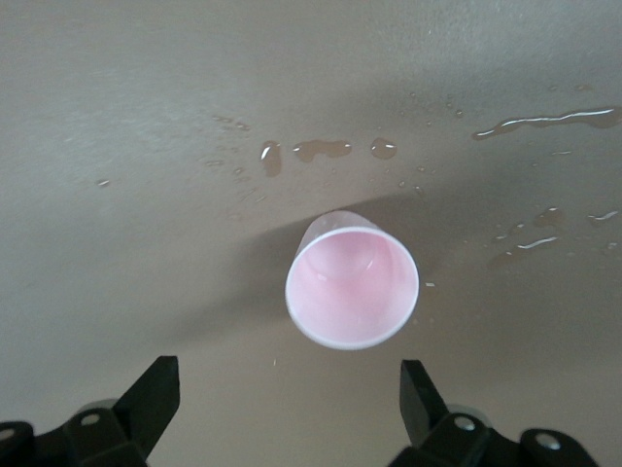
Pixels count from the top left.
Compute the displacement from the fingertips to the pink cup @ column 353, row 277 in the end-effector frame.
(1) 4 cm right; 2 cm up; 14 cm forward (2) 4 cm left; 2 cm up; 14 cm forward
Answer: (1)
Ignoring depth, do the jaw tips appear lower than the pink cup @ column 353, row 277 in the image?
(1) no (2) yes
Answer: (2)
